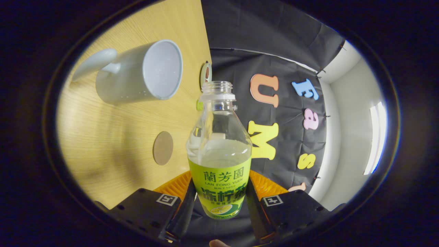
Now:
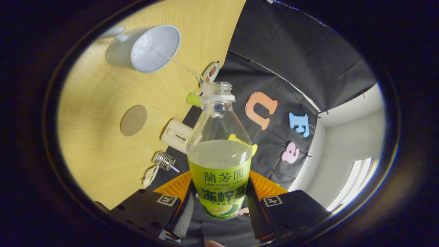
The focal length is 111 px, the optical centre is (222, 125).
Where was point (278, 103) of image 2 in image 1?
[278, 77]
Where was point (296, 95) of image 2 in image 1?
[290, 65]
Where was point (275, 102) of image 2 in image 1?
[275, 78]
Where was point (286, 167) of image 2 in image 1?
[312, 134]
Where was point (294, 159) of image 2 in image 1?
[316, 124]
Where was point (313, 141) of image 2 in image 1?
[325, 101]
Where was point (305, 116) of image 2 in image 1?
[307, 80]
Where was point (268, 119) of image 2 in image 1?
[276, 96]
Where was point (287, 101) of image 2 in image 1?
[284, 73]
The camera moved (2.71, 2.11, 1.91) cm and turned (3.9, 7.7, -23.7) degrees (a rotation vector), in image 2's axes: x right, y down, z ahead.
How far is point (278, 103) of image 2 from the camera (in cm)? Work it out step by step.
In image 1: (278, 77)
Lens distortion: too large to triangulate
Estimated depth: about 93.2 cm
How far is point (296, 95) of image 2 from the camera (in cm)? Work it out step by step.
In image 1: (290, 65)
Lens distortion: too large to triangulate
Estimated depth: about 96.7 cm
